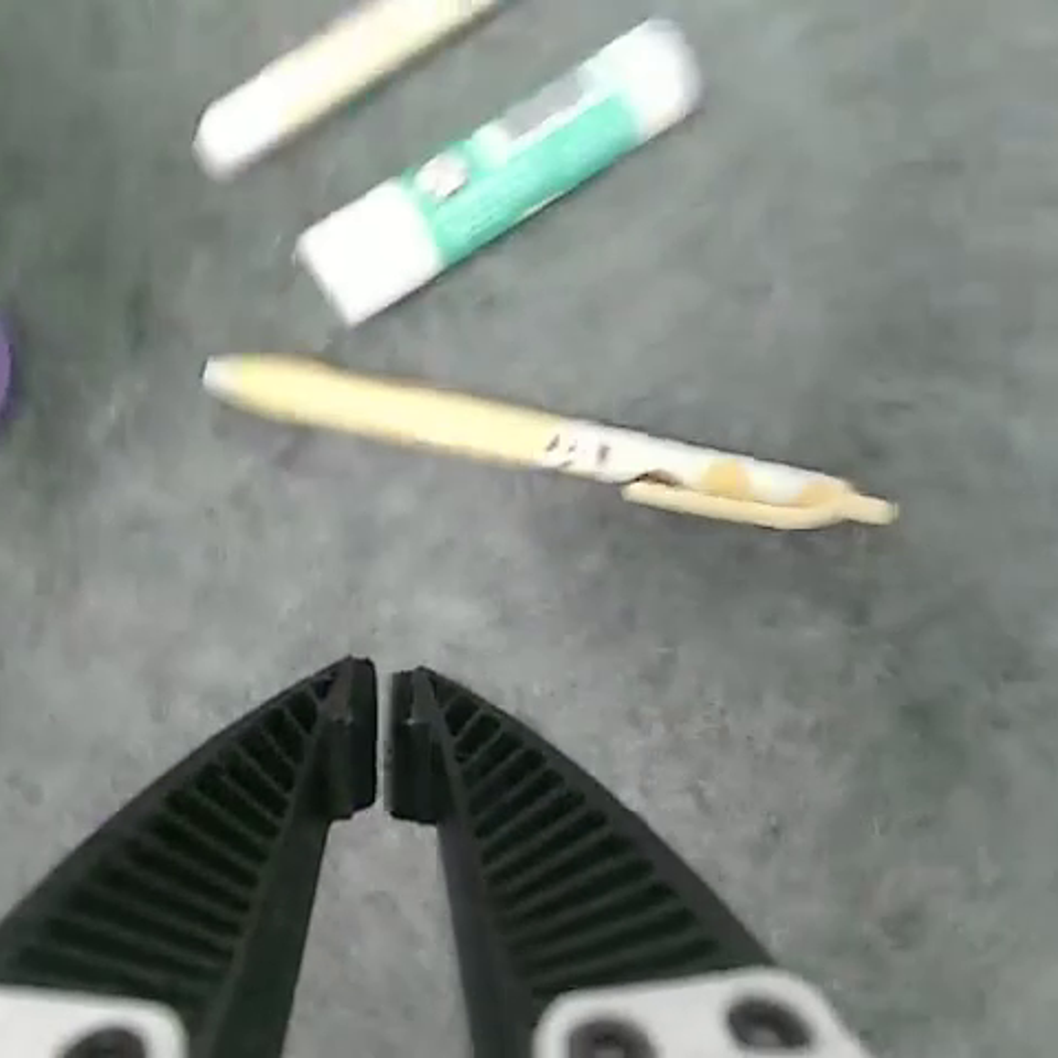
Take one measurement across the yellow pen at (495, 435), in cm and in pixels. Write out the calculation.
Actual span ≈ 15.8 cm
Edge pixels: (203, 371), (890, 523)
Apparent span = sqrt((890 - 203)^2 + (523 - 371)^2) = 704 px
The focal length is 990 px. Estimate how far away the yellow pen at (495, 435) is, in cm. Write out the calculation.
Distance from the camera = focal length * actual span / apparent span = 990 * 15.8 / 704 = 22.2 cm
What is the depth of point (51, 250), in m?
0.206
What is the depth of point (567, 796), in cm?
10.6
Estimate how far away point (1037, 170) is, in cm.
23.6
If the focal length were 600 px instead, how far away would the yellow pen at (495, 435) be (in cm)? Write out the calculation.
Distance from the camera = focal length * actual span / apparent span = 600 * 15.8 / 704 = 13.5 cm
